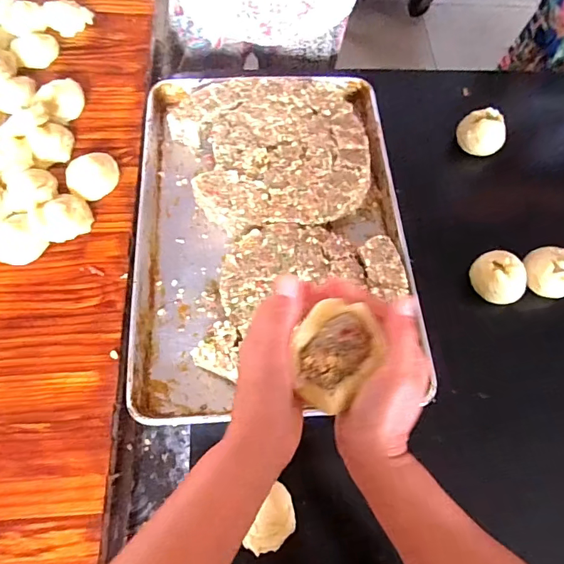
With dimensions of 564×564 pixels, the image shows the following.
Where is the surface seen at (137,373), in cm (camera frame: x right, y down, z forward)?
(-19.2, 12.2, 59.9)

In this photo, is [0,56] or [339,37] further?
[339,37]

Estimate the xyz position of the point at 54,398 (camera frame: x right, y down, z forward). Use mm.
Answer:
(-291, 149, 575)

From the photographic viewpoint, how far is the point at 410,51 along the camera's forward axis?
1.921m

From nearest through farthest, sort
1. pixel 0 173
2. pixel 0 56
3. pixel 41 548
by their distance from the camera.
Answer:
pixel 41 548 → pixel 0 173 → pixel 0 56

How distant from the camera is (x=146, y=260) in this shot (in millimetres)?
668

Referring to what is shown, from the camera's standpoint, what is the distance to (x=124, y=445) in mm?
581

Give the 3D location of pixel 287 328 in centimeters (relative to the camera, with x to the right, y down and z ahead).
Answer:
(0.4, 3.4, 32.6)

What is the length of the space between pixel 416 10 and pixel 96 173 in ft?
6.468

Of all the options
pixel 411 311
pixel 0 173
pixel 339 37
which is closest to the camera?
pixel 411 311

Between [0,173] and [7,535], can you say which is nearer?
[7,535]

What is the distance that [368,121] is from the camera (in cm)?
81.4

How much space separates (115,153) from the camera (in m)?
0.757

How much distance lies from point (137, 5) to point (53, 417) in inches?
31.54

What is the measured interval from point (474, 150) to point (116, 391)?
2.336 feet

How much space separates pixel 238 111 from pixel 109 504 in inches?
24.57

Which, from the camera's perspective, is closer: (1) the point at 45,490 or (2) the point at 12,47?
(1) the point at 45,490

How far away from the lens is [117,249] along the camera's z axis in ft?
2.208

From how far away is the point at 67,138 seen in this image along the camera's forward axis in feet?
2.420

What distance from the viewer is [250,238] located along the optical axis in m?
0.667

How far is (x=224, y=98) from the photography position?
2.566 ft

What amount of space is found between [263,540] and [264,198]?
18.41 inches

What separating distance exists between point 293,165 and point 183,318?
0.299m
